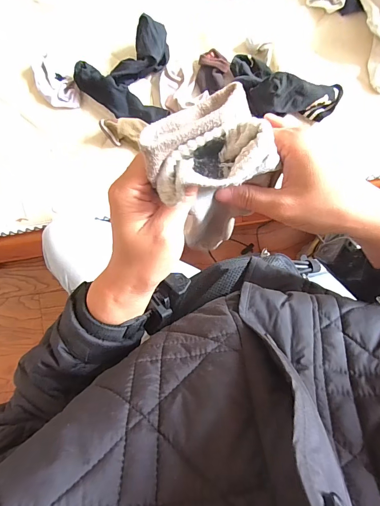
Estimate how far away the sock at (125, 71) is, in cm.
59.9
